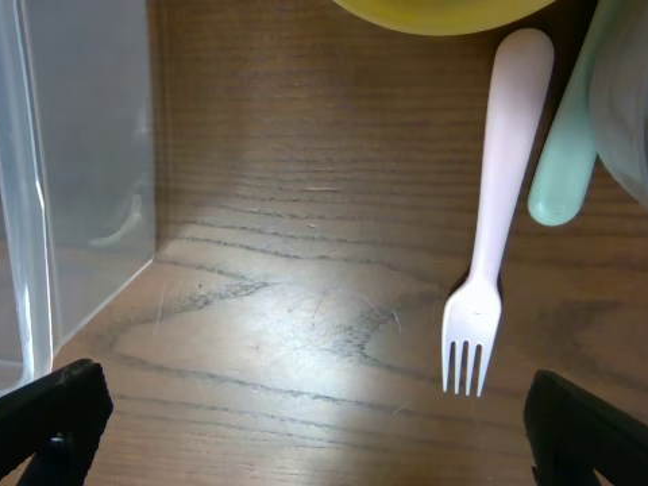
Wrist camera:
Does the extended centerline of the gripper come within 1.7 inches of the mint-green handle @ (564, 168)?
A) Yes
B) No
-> B
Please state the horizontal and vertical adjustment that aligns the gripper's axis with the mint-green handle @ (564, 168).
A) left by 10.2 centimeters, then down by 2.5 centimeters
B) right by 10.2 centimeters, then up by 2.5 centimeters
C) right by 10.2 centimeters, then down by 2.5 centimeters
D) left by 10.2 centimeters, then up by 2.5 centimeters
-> B
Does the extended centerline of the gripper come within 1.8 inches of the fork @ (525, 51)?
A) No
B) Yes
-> A
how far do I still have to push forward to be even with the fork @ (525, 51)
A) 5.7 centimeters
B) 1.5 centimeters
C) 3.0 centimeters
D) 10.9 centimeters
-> D
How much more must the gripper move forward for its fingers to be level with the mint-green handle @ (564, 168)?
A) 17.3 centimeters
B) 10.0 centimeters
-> B
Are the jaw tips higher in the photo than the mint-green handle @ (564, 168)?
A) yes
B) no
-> B
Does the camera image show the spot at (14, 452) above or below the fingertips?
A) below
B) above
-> A
